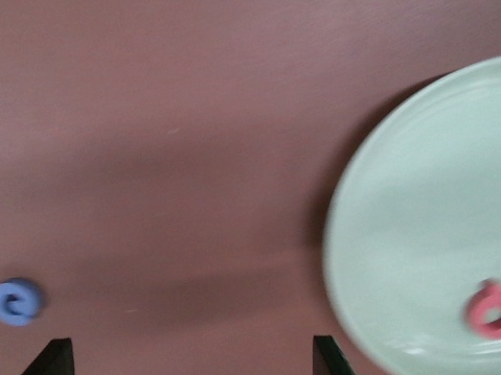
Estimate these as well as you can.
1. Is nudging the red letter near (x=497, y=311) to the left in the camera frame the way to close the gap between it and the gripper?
yes
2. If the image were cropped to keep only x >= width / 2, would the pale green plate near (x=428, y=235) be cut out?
no
